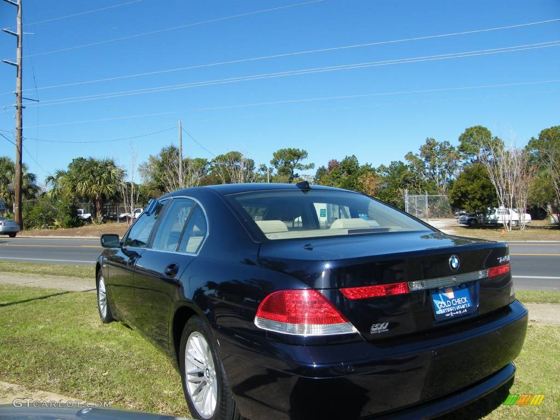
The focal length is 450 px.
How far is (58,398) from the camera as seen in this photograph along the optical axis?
11.0 feet

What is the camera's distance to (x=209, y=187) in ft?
11.8

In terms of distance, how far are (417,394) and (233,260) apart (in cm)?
122

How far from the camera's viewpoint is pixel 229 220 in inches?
117

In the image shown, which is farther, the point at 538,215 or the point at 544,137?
the point at 544,137

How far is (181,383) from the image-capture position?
134 inches

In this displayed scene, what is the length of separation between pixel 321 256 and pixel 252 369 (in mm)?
668

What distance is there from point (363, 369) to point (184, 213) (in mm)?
2102

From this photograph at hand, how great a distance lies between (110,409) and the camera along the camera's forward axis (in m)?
2.02

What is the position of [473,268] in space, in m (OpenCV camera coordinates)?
(1.12, 0.34, 2.58)

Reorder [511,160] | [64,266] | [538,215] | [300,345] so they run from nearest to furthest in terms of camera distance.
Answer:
[300,345]
[64,266]
[511,160]
[538,215]

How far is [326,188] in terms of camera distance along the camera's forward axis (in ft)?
13.0

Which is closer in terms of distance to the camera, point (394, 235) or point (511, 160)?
point (394, 235)

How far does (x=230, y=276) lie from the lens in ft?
8.44

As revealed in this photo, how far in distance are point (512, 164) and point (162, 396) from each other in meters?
26.7

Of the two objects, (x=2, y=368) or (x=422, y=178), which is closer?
(x=2, y=368)

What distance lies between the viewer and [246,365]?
229 centimetres

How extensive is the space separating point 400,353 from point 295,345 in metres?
0.51

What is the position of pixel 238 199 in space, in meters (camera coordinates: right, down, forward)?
(-0.30, -0.08, 3.26)

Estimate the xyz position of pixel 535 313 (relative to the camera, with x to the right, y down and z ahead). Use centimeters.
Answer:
(319, 129, 559)

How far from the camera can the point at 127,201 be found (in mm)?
36938

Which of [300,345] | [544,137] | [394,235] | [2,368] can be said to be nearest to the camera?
[300,345]

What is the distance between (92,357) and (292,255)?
9.35ft
